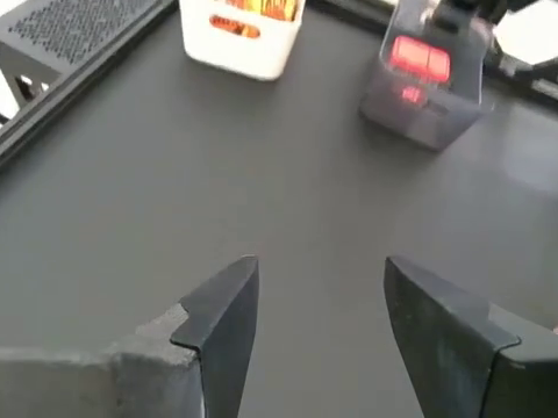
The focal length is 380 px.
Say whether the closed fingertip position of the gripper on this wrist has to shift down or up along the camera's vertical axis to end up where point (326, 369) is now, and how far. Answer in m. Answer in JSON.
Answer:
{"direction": "down", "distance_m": 0.109}

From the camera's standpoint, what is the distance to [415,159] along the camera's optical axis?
454 mm

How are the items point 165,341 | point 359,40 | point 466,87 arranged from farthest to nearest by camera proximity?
point 359,40, point 466,87, point 165,341

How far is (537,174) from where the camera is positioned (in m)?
0.488

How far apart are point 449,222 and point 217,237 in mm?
252

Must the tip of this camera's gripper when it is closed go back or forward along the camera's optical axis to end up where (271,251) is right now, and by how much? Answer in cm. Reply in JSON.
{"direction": "forward", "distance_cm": 23.8}

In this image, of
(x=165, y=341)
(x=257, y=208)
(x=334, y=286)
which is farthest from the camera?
(x=257, y=208)

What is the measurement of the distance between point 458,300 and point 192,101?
1.322 feet

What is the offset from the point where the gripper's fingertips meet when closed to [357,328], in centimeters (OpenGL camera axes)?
(5.6, -8.3, -21.5)

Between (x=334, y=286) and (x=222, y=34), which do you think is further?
(x=222, y=34)

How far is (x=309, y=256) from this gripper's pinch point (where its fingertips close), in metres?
0.245

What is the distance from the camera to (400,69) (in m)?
0.411

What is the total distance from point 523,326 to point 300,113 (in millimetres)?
414

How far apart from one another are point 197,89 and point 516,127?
450mm

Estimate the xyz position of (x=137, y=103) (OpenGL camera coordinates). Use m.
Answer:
(-0.152, 0.113, -0.409)

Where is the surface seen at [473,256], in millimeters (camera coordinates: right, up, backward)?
(206, -50, -392)

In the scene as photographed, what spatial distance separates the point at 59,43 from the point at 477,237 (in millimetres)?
888

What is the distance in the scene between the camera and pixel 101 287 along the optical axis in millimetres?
298

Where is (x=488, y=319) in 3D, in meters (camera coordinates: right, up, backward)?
(0.038, -0.020, -0.067)

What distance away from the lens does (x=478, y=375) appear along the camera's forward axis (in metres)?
0.063

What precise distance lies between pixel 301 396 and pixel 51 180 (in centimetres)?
28.3

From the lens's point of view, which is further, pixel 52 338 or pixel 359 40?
pixel 359 40

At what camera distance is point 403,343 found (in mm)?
92

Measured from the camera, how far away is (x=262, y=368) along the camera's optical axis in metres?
0.290

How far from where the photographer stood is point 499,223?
425 mm

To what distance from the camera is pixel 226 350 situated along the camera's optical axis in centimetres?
7.0

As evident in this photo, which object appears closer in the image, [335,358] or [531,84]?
[335,358]
